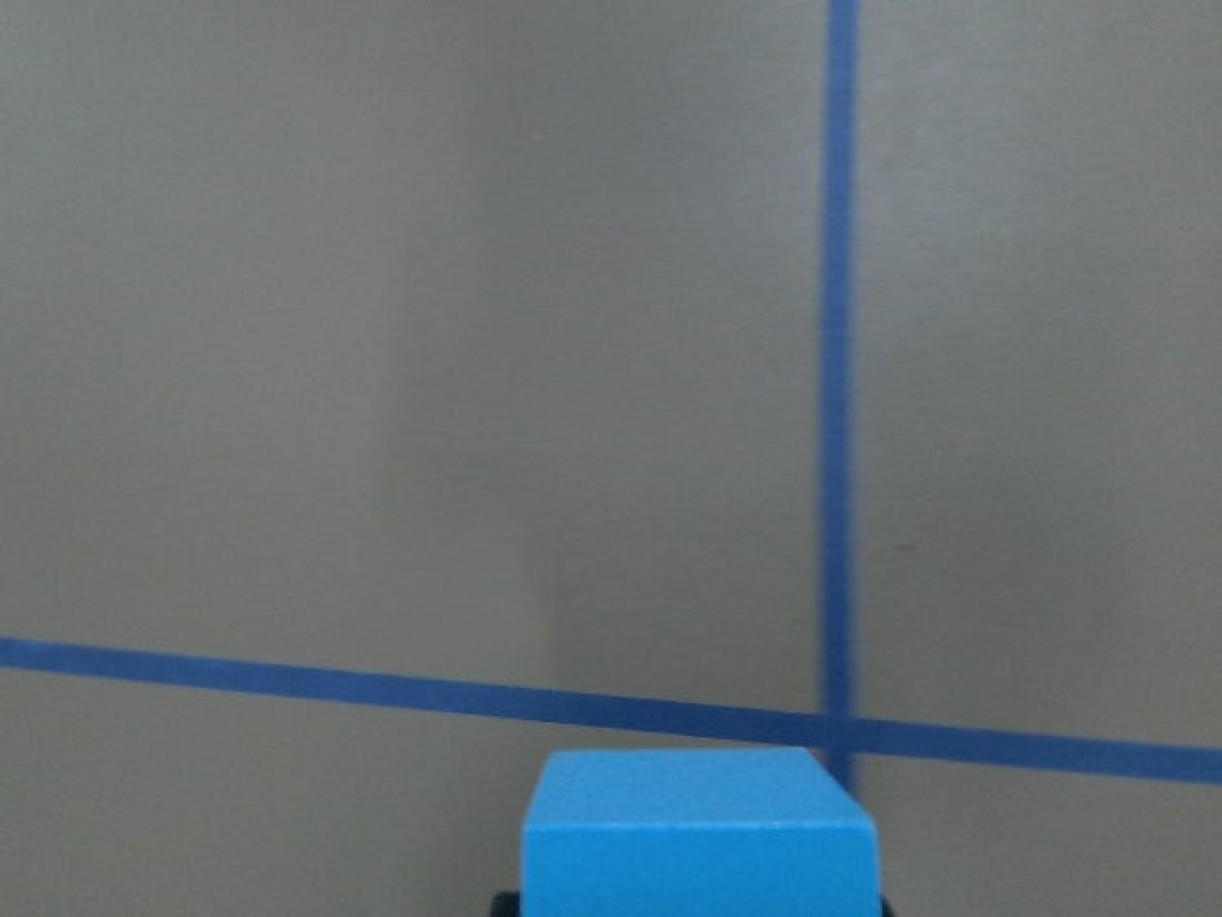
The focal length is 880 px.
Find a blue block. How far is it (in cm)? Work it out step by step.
Location: (631, 831)
Opposite edges: (524, 832), (875, 832)
Size in pixels = 875 - 524 = 351 px
Physical size: about 5.2 cm
Distance from the camera = focal length * physical size / size in pixels = 880 * 5.2 / 351 = 13.0 cm
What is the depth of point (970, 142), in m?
0.286
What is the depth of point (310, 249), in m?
0.311
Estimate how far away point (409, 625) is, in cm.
28.4
